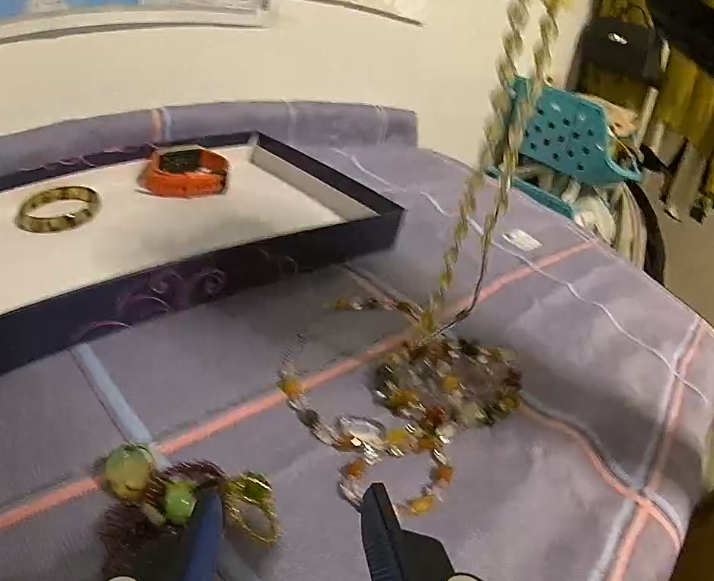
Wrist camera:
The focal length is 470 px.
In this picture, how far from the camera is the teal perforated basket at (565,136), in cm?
Its depth is about 85.6 cm.
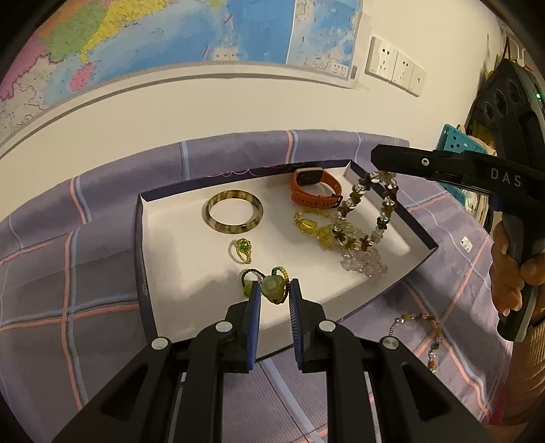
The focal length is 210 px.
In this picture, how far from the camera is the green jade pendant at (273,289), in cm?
Its depth is about 12.3 cm.
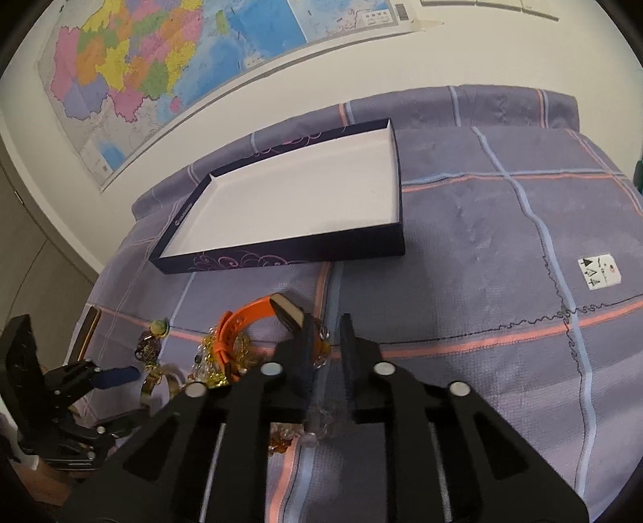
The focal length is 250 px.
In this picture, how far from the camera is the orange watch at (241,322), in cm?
Its depth is about 16.3 cm.
